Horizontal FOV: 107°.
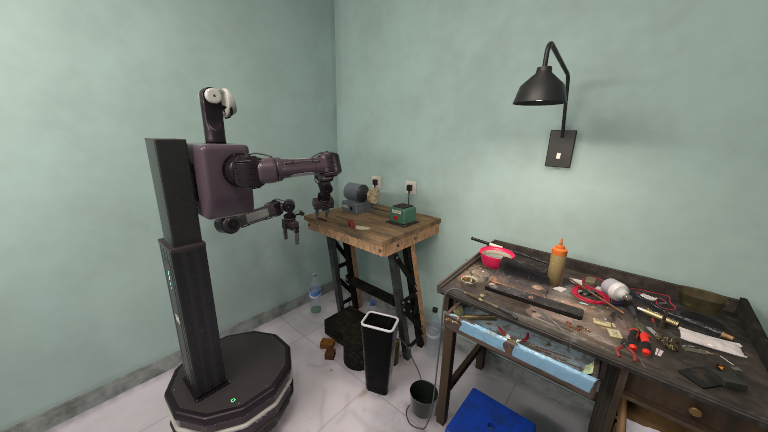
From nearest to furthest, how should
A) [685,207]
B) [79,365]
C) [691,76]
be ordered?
[691,76]
[685,207]
[79,365]

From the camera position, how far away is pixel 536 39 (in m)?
1.252

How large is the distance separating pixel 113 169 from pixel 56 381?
3.268 ft

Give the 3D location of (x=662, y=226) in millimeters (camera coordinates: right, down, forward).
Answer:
(1079, 41, 1102)

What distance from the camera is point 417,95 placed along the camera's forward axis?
1.690 metres

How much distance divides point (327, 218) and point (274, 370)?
2.654 feet

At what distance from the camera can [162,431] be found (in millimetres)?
1295

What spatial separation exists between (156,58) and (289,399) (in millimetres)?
1734

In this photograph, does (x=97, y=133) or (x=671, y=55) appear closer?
(x=671, y=55)

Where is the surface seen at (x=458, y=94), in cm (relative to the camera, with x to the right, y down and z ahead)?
(40.0, -65.3, 152.7)

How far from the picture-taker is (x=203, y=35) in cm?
145.2

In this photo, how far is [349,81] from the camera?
2024mm

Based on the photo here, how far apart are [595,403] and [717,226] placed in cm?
89.6

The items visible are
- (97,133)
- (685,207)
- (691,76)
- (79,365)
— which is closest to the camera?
(691,76)

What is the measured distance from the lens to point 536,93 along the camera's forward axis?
816 millimetres

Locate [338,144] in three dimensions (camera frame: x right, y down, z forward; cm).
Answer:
(-35.7, -56.0, 222.7)

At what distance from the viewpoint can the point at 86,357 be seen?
135.2 cm

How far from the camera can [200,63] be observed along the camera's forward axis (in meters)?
1.466

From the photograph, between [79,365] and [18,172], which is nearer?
[18,172]

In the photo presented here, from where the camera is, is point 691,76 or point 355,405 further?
point 355,405

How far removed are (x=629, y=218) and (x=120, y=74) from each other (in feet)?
7.410

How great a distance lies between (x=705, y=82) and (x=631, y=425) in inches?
44.08

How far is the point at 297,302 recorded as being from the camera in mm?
2227
